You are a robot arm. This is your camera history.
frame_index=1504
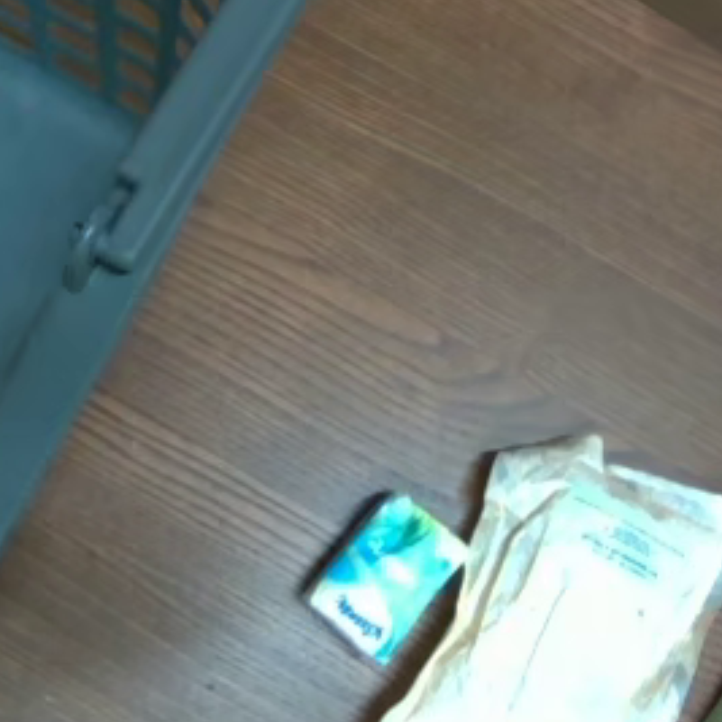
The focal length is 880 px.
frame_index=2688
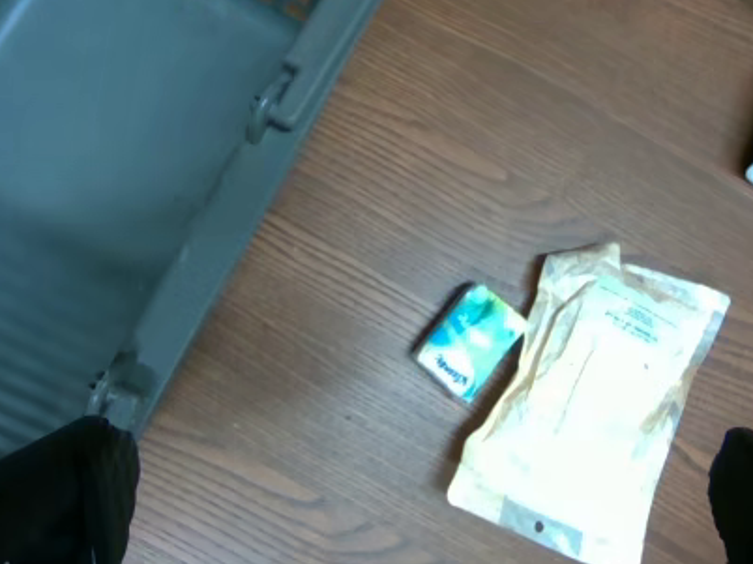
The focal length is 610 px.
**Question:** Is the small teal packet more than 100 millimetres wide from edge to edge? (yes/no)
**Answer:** no

